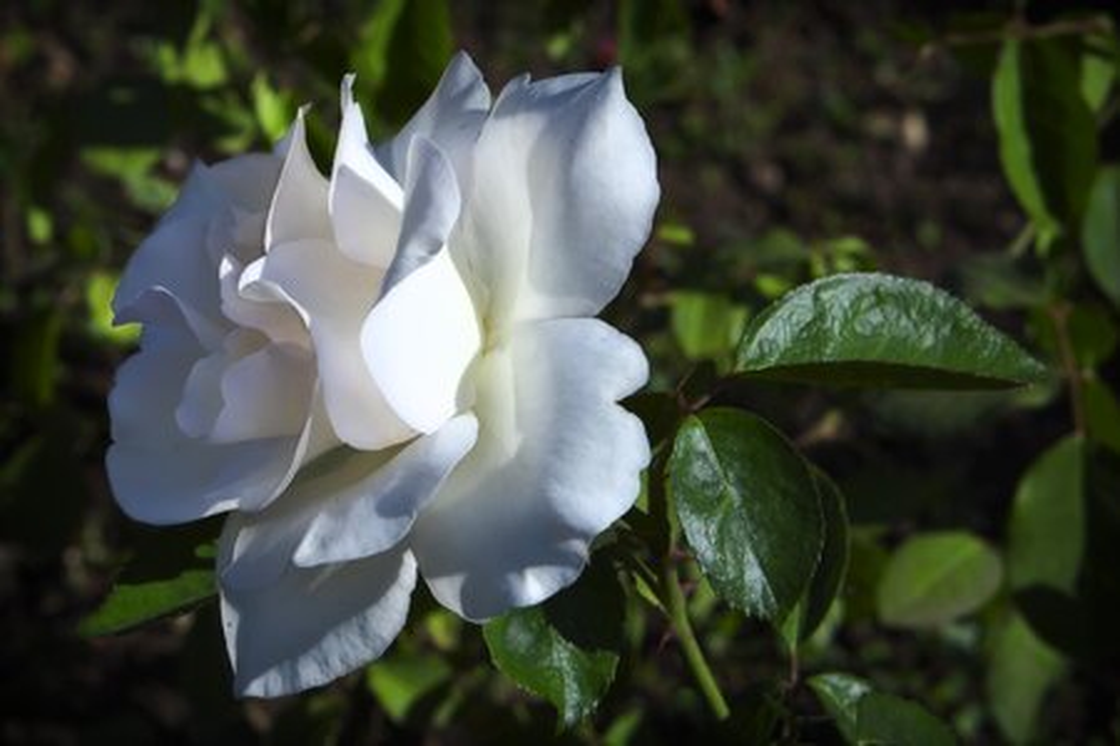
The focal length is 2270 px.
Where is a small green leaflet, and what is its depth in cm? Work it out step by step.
Position in the image: (879, 339)
Edges: (747, 329), (1044, 369)
Apparent size = sqrt((1044 - 747)^2 + (369 - 329)^2) = 300 px
Real size ≈ 4.7 cm
Depth = focal length * real size / apparent size = 2270 * 4.7 / 300 = 35.6 cm
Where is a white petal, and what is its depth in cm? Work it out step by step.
Position in the image: (536, 468)
Edges: (464, 615), (606, 324)
Apparent size = sqrt((606 - 464)^2 + (615 - 324)^2) = 324 px
Real size ≈ 4.7 cm
Depth = focal length * real size / apparent size = 2270 * 4.7 / 324 = 32.9 cm
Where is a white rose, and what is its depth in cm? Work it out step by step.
Position in the image: (439, 369)
Edges: (304, 687), (568, 75)
Apparent size = sqrt((568 - 304)^2 + (687 - 75)^2) = 667 px
Real size ≈ 10.0 cm
Depth = focal length * real size / apparent size = 2270 * 10.0 / 667 = 34.0 cm
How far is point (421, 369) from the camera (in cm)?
33.3
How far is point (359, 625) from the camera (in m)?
0.34
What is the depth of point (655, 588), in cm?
37.3
